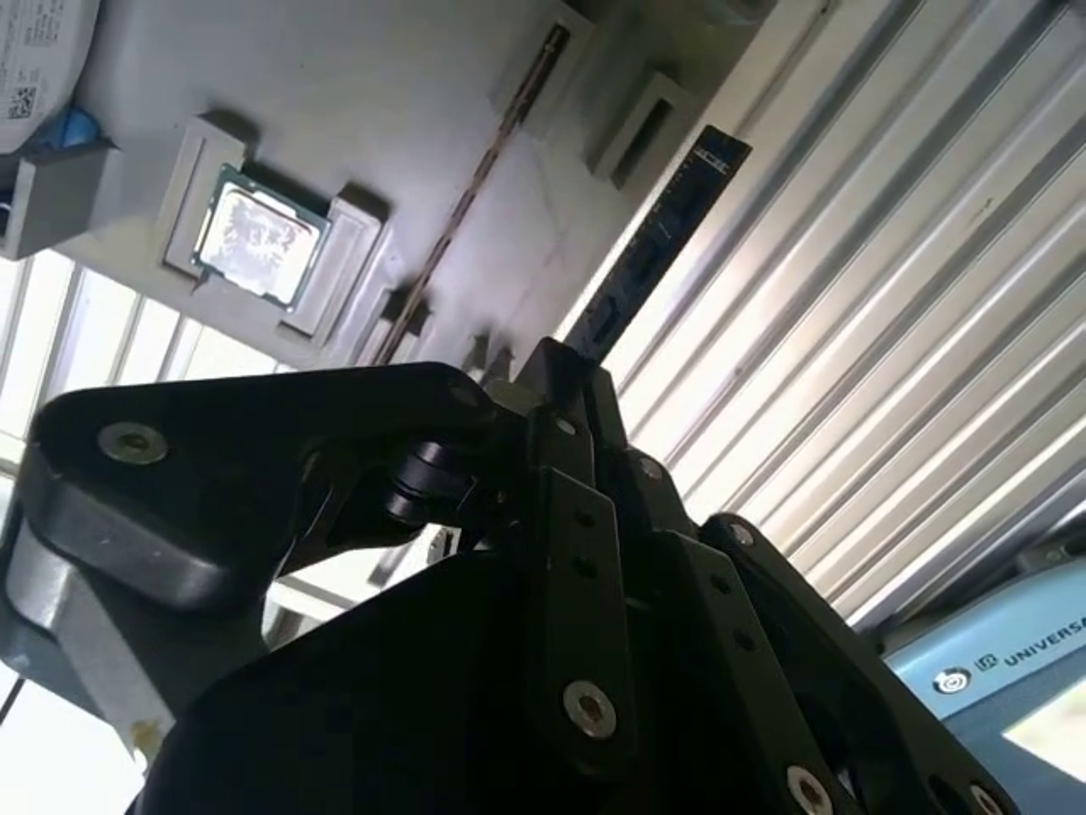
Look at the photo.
<question>The square silver processor chip width, in mm? Reply in plain English.</question>
<answer>roughly 36 millimetres</answer>
